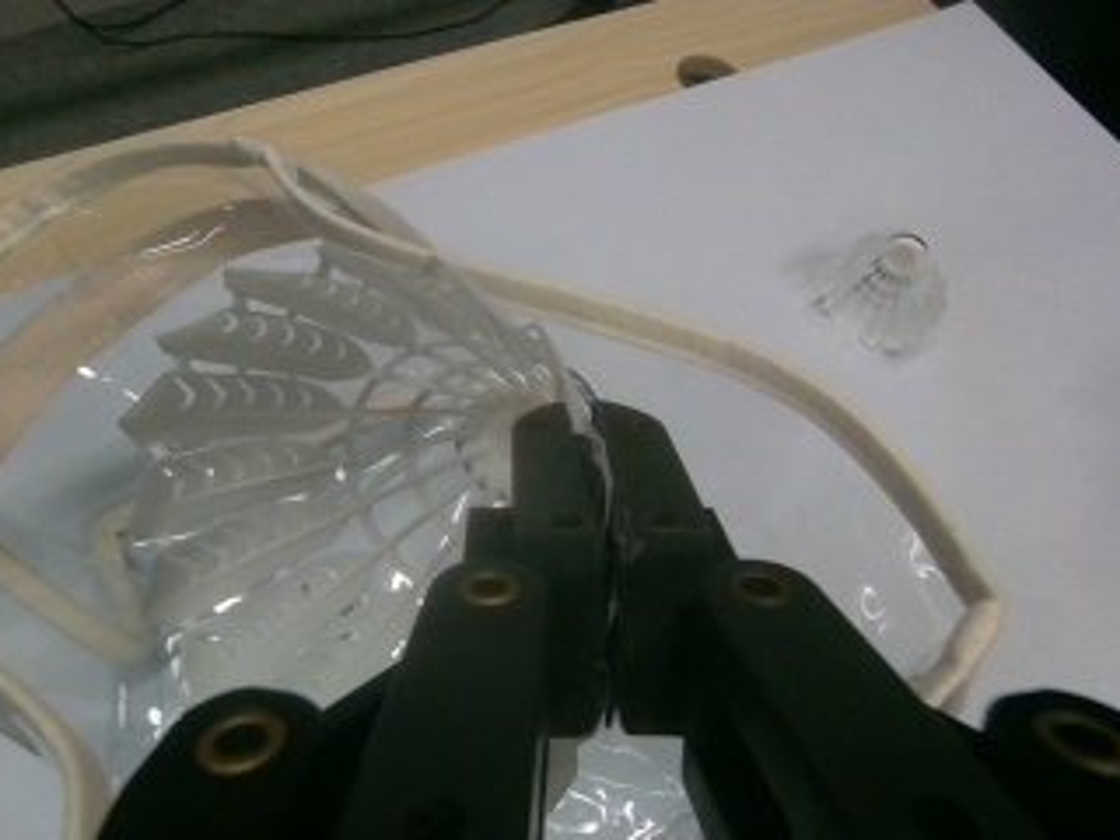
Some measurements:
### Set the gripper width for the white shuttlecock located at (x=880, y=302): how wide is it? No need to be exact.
64 millimetres

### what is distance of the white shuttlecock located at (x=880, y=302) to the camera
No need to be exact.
456 millimetres

